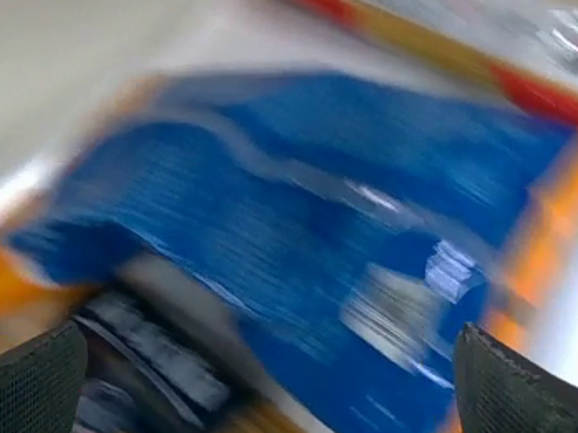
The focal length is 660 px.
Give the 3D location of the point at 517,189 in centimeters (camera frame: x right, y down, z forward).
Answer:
(8.4, -1.0, 24.1)

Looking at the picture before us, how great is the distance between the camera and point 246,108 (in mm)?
271

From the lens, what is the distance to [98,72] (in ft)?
1.69

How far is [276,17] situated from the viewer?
374 millimetres

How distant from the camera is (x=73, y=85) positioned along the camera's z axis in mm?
515

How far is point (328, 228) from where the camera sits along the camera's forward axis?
231mm

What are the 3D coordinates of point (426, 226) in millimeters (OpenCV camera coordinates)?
(48, 4, 227)

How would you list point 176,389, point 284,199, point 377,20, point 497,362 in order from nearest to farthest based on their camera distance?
point 497,362 → point 284,199 → point 176,389 → point 377,20

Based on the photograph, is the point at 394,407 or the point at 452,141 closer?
the point at 394,407

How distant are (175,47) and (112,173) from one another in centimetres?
14.5

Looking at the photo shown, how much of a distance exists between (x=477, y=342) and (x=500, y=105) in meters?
0.20

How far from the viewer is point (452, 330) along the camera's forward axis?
0.680 ft

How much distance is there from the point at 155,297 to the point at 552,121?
0.632 feet

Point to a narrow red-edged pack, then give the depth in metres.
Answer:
(507,7), 0.299 metres

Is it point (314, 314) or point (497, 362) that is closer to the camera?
point (497, 362)

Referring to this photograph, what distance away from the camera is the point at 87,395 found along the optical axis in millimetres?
270

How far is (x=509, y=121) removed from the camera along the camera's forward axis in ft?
0.86

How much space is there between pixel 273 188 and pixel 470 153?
7.6 cm
